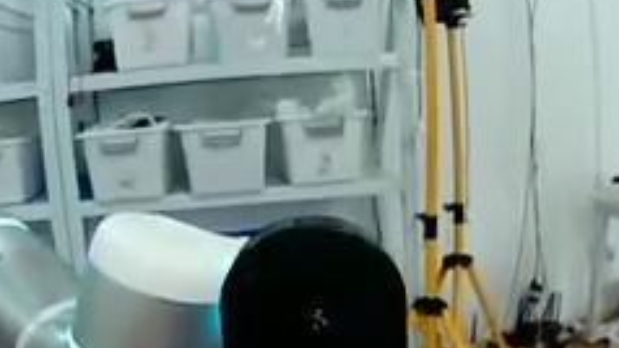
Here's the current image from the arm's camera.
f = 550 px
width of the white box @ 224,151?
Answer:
0.24 m
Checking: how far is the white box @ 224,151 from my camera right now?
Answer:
1.69 m
